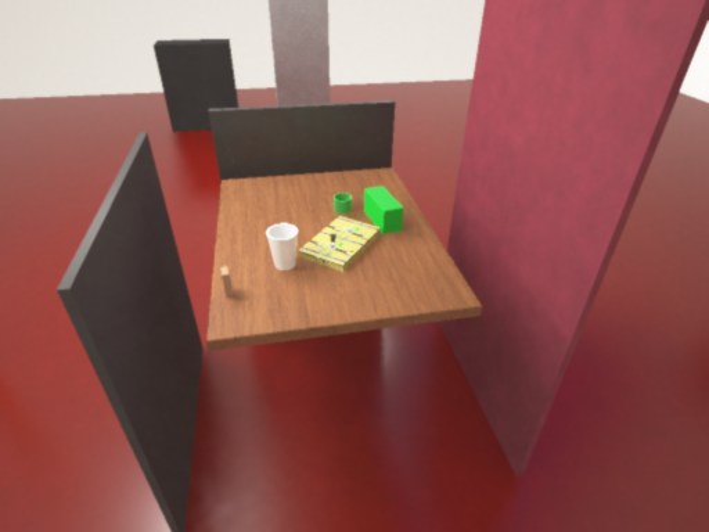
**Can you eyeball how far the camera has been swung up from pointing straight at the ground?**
54 degrees

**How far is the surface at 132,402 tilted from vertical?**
0 degrees

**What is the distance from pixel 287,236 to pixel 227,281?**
19 cm

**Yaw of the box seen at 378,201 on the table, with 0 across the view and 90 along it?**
69 degrees

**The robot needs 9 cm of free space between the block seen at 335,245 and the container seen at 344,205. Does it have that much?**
No

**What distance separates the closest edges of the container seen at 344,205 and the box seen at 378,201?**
4 cm

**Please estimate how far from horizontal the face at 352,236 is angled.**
0 degrees

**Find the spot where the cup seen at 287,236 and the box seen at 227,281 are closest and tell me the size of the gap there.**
11 cm

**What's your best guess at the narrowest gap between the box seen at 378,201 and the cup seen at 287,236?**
25 cm

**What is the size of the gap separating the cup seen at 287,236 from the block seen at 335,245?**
2 cm

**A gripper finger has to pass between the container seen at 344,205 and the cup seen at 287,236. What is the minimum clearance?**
25 cm

